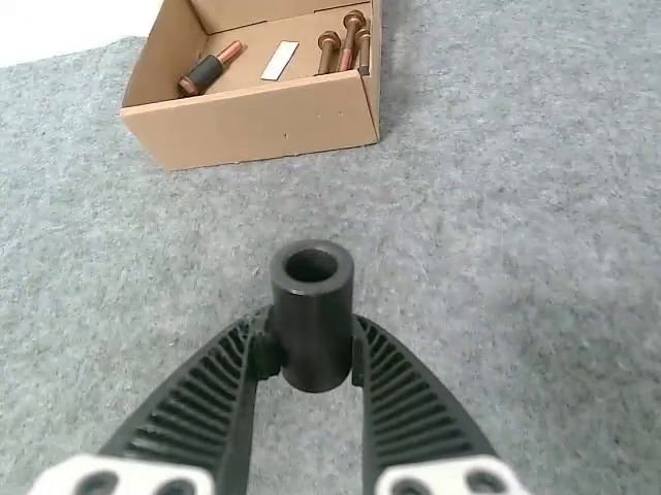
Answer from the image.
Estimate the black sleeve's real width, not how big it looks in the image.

22 mm.

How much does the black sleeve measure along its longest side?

43 mm.

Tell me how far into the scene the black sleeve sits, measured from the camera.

112 mm.

